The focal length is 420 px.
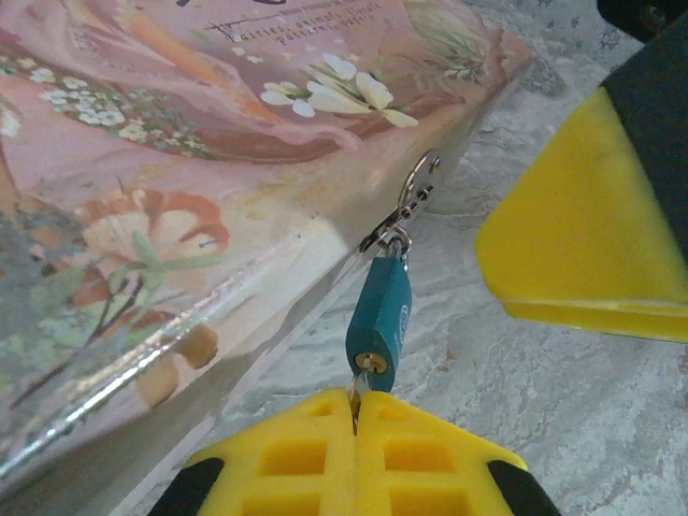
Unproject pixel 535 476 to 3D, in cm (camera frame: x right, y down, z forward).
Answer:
(6.7, 7.9, 15.1)

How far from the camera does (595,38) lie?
0.595m

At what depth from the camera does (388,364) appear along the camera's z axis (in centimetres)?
9.6

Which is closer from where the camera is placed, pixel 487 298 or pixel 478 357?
pixel 478 357

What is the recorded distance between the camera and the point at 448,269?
202mm

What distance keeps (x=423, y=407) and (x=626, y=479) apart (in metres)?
0.089

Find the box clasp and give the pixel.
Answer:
(414,198)

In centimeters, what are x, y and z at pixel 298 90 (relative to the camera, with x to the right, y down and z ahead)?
(-1.1, -3.6, 8.9)

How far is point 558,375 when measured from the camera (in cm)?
18.5

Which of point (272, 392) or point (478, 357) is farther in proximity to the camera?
point (478, 357)

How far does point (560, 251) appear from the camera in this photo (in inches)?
2.82

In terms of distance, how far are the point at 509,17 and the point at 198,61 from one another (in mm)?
584

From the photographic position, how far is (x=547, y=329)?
0.201 meters

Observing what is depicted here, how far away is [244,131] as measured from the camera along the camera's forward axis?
7.4 centimetres

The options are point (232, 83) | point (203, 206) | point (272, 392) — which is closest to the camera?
point (203, 206)

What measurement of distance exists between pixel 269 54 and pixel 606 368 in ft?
0.657

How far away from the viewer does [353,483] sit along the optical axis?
5.9cm

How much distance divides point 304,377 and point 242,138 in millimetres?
94
